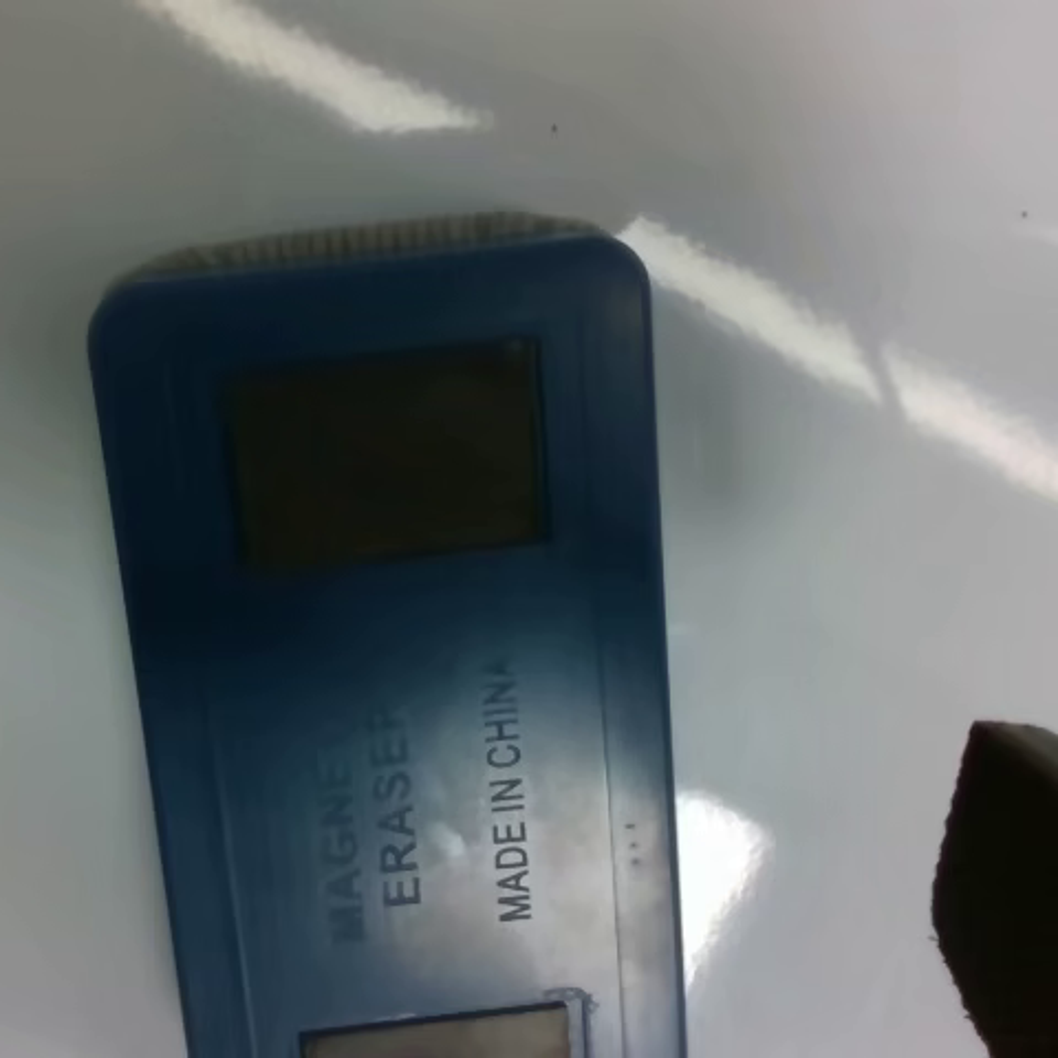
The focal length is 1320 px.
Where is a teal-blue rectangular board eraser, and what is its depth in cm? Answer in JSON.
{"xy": [397, 664], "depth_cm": 12.9}
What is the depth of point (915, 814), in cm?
16.2
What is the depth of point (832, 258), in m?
0.15
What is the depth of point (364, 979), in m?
0.14
